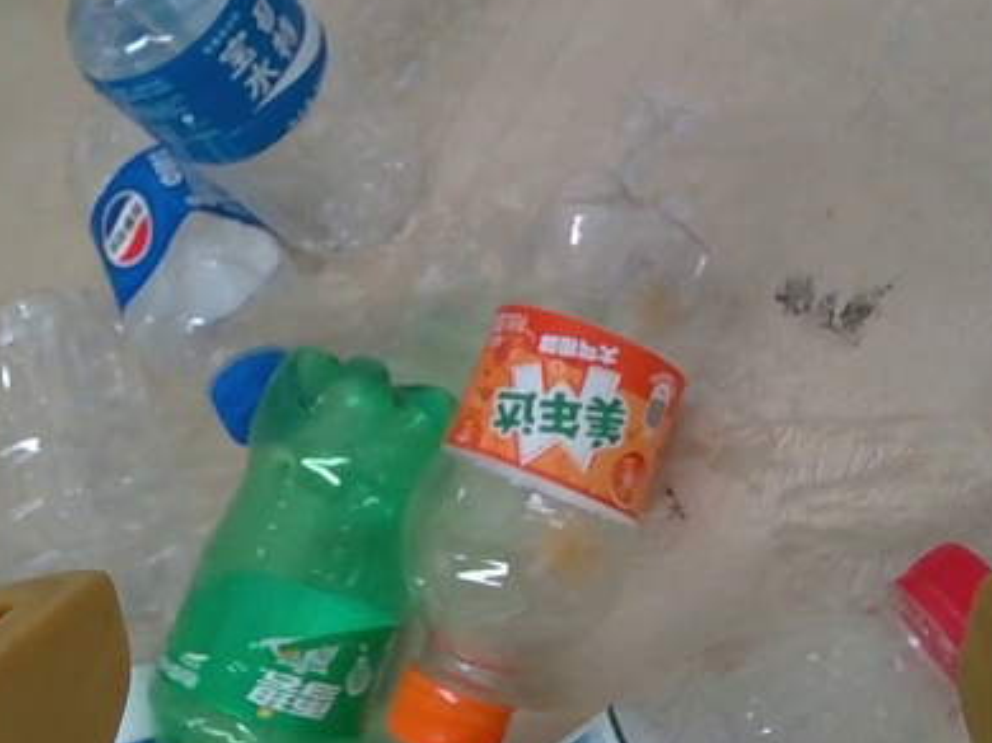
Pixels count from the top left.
Q1. Viewing this photo upside down, on which side of the green bottle located at (x=288, y=596) does the orange-labelled bottle located at (x=558, y=469) appear: right or left?
A1. left

Q2. If this image were projected onto a thin translucent screen, which side of the orange-labelled bottle located at (x=558, y=469) would the green bottle located at (x=288, y=596) seem to be on, left or right, to someone standing behind the screen?
A2. right

